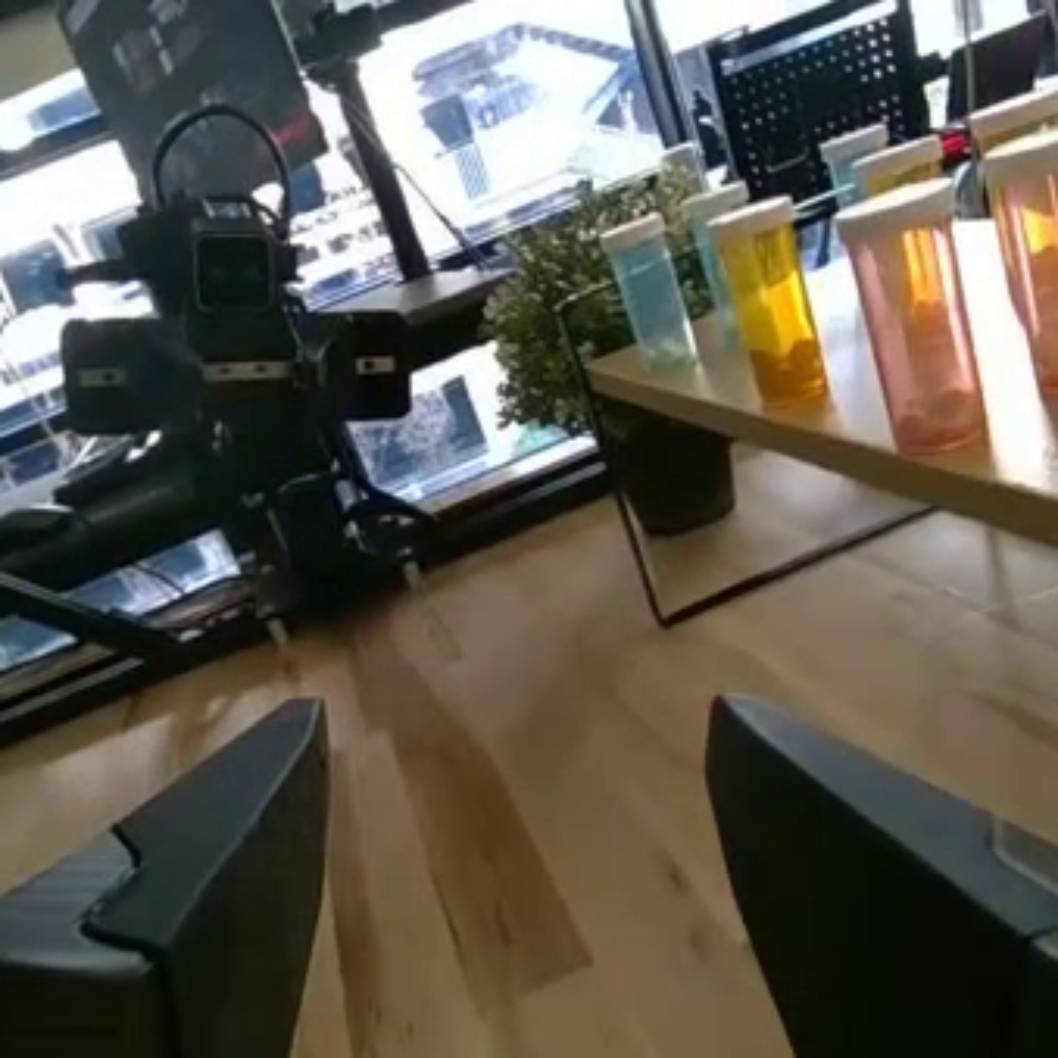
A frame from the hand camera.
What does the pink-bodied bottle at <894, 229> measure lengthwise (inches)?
2.5 inches
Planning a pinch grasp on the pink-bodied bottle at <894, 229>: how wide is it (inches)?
0.9 inches
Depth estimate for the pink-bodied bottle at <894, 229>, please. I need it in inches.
9.4 inches
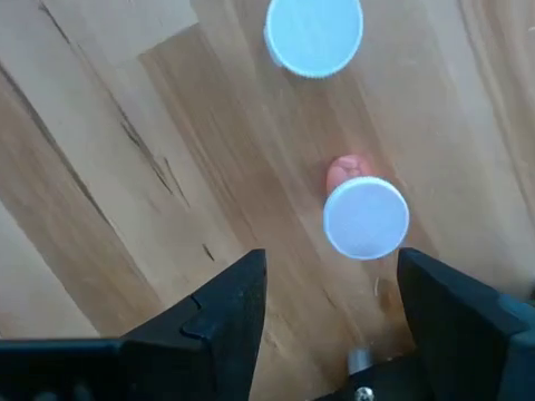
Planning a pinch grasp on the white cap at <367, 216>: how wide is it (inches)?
1.0 inches
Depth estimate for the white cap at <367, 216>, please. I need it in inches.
4.4 inches
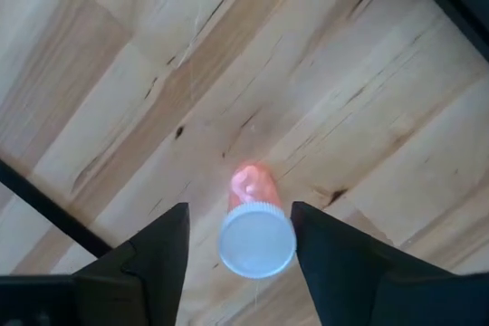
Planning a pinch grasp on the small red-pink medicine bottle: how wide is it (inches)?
0.9 inches
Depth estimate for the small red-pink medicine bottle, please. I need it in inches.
3.9 inches
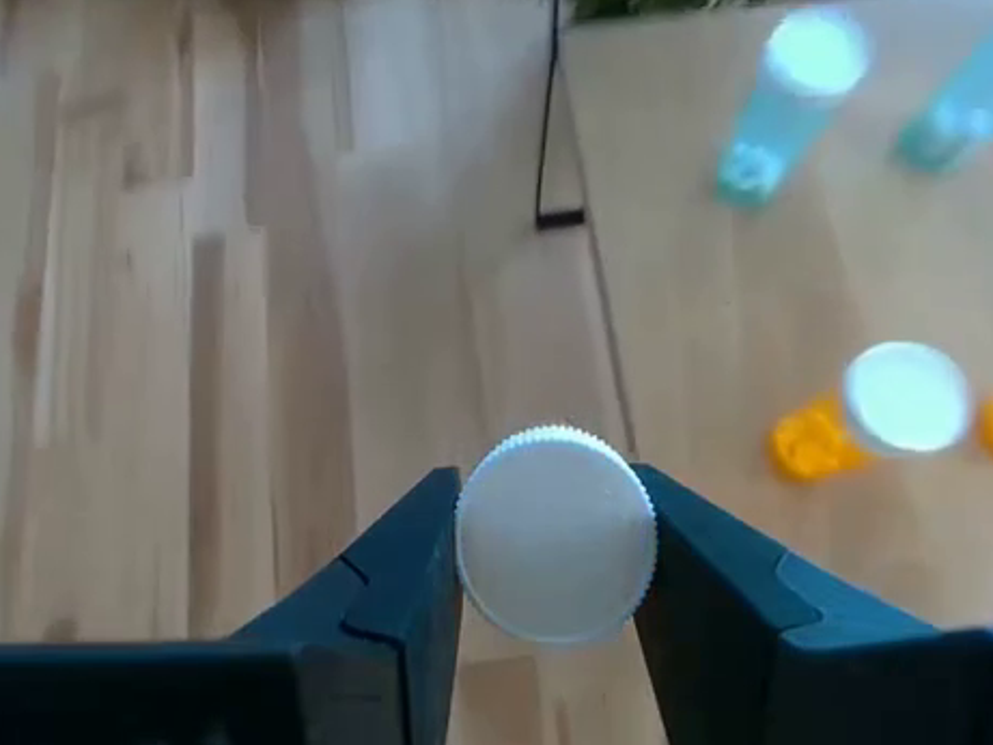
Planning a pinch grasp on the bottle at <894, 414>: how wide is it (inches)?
0.9 inches
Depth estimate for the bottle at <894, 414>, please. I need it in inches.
6.1 inches
